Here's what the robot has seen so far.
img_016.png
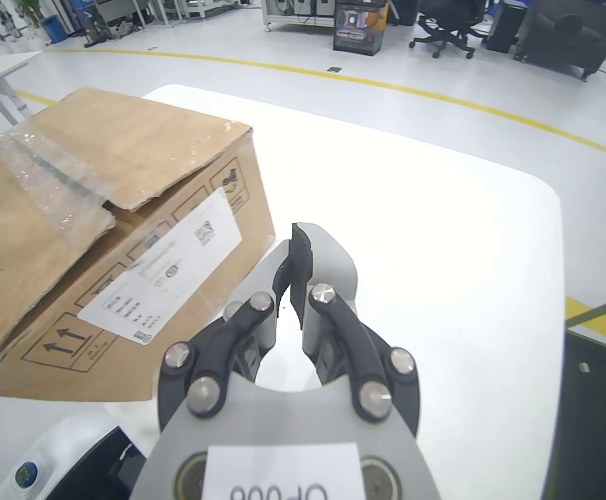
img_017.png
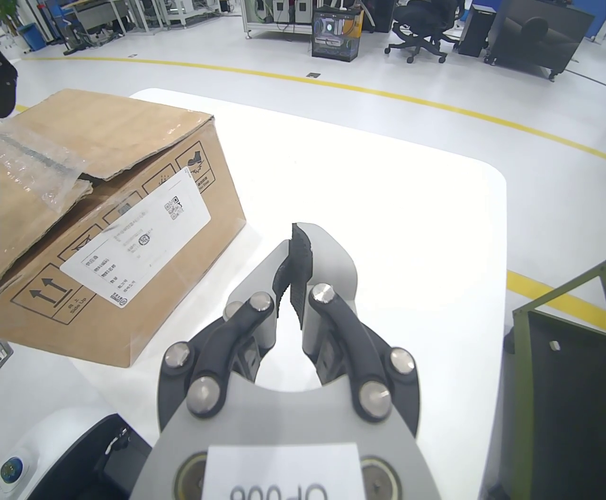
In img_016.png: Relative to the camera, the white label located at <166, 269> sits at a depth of eighteen centimetres.
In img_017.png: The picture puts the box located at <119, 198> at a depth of seventeen centimetres.
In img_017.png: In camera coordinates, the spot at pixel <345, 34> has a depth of two hundred seventeen centimetres.
